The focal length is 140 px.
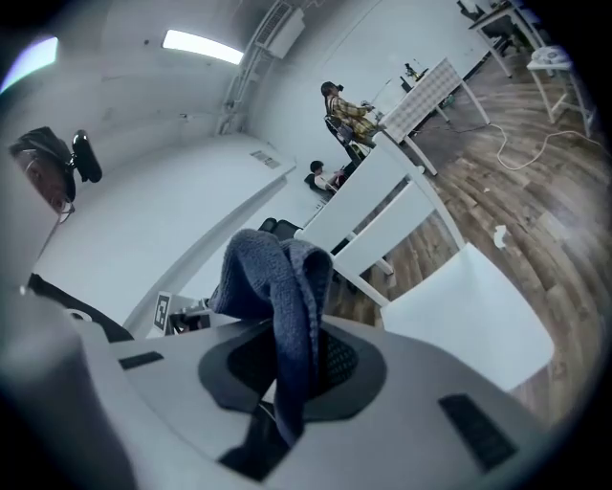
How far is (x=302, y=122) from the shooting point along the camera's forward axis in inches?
93.38

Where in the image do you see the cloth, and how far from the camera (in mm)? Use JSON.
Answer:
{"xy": [280, 286], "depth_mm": 70}

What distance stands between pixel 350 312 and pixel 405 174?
1149mm

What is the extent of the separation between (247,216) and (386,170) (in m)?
1.73

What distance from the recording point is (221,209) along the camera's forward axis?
146.6cm

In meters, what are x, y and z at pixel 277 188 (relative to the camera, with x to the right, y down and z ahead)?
(-0.384, -0.952, 2.387)

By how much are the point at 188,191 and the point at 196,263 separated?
2.714ft

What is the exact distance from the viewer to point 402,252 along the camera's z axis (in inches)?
40.29

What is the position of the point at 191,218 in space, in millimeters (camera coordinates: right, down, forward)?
(-1075, -245, 1233)

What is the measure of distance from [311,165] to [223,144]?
164.4 centimetres

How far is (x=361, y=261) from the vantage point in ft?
1.29

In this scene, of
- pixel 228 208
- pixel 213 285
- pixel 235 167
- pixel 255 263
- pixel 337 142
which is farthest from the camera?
pixel 337 142

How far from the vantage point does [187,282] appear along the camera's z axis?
1087mm

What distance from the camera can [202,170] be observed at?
5.200 feet

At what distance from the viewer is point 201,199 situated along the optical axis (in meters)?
1.39

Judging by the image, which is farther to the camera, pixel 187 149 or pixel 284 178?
pixel 284 178

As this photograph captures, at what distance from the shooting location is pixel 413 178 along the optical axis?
266 millimetres

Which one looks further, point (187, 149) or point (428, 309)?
point (187, 149)
